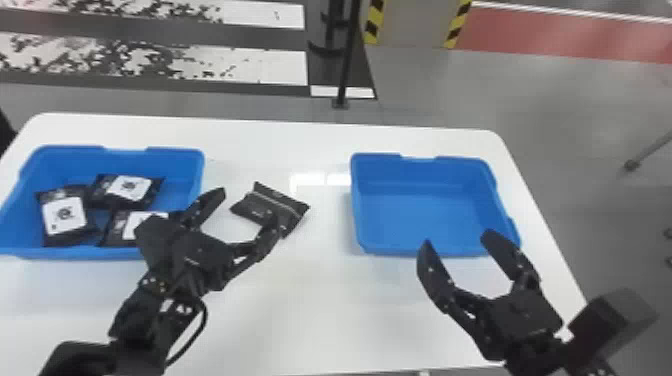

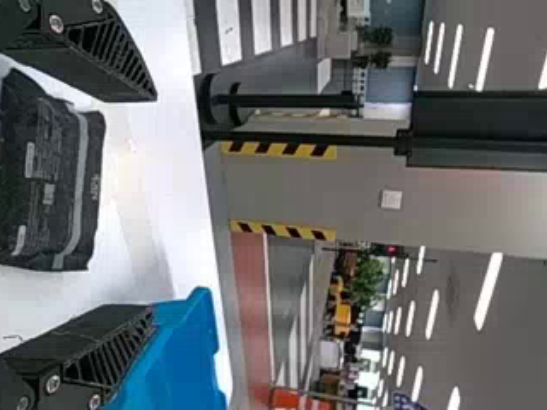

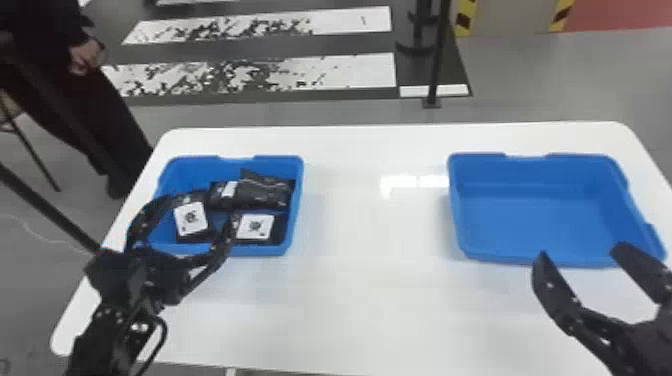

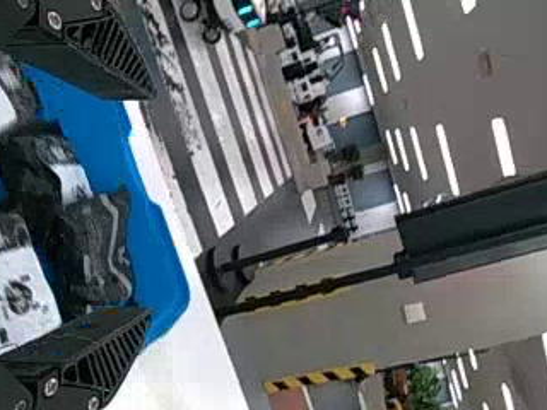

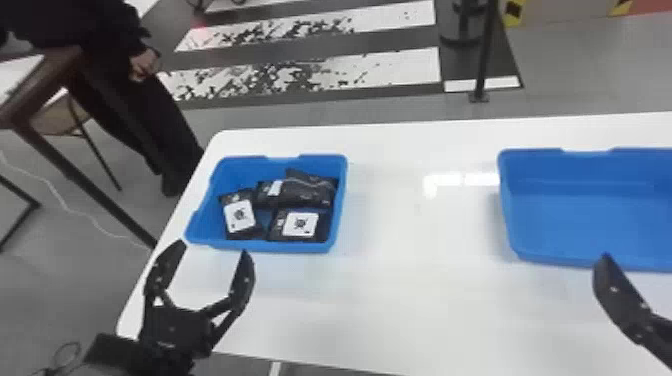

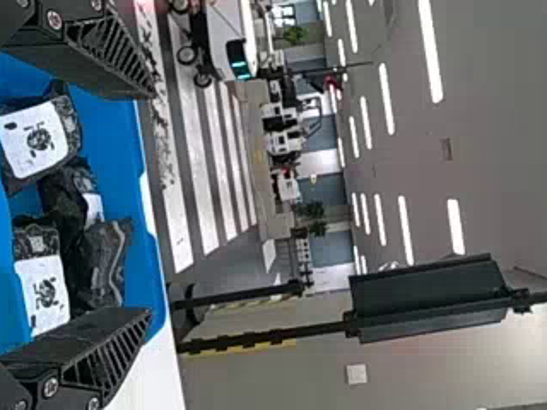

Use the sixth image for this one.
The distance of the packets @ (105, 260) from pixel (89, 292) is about 36 millimeters.
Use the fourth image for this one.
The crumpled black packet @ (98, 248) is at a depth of 326 millimeters.
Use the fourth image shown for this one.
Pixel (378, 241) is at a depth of 2956 millimeters.
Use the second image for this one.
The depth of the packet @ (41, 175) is 265 millimeters.
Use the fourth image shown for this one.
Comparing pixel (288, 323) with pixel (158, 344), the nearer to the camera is pixel (158, 344).
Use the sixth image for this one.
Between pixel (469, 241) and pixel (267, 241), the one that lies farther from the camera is pixel (267, 241).
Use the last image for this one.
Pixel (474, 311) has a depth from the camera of 1635 millimeters.
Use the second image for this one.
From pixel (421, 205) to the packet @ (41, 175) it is 2402 millimeters.
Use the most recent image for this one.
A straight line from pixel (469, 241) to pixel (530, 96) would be 1813 millimeters long.
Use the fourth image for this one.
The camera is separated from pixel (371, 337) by 2450 millimeters.
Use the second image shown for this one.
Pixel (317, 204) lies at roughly 2552 millimeters from the camera.
